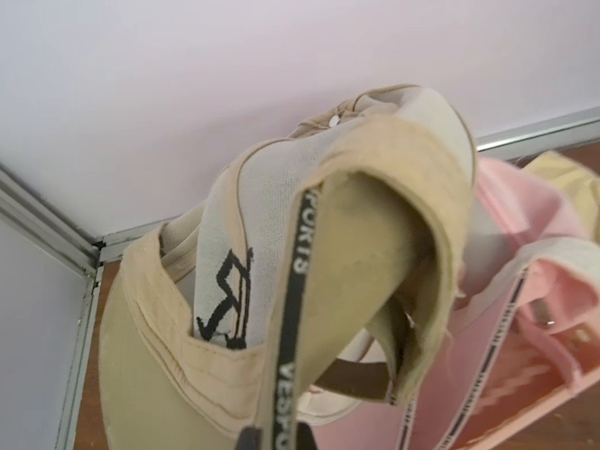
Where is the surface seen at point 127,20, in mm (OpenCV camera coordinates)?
(-139, -152, 293)

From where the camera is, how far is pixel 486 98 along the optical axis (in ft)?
1.32

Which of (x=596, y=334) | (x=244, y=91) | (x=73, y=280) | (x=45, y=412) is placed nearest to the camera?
(x=596, y=334)

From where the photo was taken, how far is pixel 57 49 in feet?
0.99

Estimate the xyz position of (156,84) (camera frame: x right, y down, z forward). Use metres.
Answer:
(-0.135, -0.121, 0.344)

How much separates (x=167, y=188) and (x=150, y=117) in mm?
107

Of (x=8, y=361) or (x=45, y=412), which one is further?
(x=45, y=412)

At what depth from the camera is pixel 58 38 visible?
29.5 cm

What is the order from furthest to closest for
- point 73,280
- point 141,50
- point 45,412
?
point 73,280 → point 45,412 → point 141,50

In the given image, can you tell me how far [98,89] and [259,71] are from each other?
150mm

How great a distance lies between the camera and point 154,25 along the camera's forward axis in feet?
0.98

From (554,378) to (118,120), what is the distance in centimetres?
40.5

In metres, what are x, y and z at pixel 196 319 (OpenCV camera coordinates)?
(-0.044, 0.037, 0.159)

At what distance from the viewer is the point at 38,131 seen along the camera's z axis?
1.203 ft

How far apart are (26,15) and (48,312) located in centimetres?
31.7

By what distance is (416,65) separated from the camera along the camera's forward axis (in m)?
0.36

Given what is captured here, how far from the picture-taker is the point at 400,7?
318mm

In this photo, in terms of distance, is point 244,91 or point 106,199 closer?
point 244,91

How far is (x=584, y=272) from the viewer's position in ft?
0.79

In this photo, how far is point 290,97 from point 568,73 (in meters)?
0.26

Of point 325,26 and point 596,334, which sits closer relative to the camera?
point 596,334

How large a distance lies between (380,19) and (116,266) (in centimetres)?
40.4

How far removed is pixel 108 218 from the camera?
492 millimetres
